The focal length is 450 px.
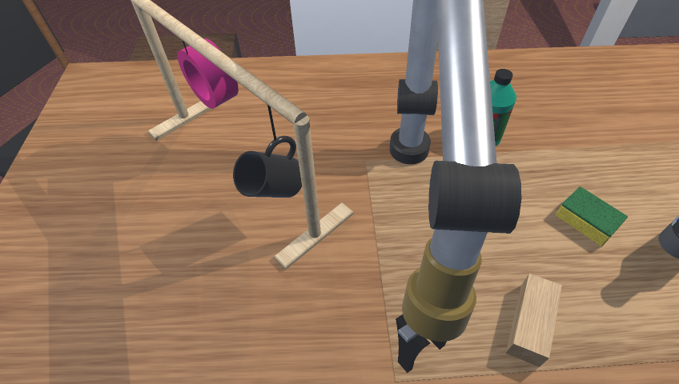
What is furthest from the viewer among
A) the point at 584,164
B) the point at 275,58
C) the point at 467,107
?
the point at 275,58

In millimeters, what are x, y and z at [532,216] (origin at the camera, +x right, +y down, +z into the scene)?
(345, 44, 800)

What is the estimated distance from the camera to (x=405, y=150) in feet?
2.811

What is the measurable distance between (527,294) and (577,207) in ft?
0.676

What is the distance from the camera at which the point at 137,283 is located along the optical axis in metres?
0.738

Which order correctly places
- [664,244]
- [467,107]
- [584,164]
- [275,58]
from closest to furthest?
[467,107] < [664,244] < [584,164] < [275,58]

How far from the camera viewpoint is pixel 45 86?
2376 millimetres

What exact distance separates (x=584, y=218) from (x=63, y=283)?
877 millimetres

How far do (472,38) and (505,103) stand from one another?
1.442ft

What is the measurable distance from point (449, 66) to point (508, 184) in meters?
0.128

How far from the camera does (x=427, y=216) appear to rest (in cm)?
80.5

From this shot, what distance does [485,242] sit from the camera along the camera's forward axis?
0.770 m

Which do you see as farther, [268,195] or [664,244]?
[664,244]

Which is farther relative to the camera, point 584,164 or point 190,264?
point 584,164

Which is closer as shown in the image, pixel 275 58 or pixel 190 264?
pixel 190 264

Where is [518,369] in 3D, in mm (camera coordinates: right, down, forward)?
(256, 254, 640)

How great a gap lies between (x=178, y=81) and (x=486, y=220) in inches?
35.57

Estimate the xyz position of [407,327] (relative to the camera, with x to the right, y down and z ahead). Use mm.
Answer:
(74, 147, 483)

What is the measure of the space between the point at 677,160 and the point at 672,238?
0.228 m

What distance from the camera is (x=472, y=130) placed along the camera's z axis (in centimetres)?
38.4

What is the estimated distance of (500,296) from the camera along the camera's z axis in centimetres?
70.8

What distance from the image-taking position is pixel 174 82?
2.935 feet

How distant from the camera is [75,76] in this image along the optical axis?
1.080 m
